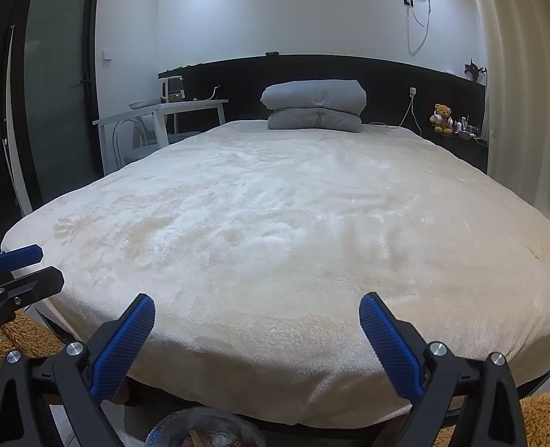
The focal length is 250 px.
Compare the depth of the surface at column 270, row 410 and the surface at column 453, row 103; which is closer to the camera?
When the surface at column 270, row 410 and the surface at column 453, row 103 are compared by distance to the camera, the closer is the surface at column 270, row 410.
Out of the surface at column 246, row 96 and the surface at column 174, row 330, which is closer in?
Out of the surface at column 246, row 96 and the surface at column 174, row 330, closest to the camera is the surface at column 174, row 330.
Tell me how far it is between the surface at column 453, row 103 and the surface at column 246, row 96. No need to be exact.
The estimated distance from the surface at column 246, row 96 to the surface at column 453, row 103 is 182 centimeters.
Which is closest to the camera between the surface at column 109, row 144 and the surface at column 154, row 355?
Measured from the camera, the closer of the surface at column 109, row 144 and the surface at column 154, row 355 is the surface at column 154, row 355.
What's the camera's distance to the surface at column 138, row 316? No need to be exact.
The surface at column 138, row 316 lies at roughly 9 centimeters from the camera.
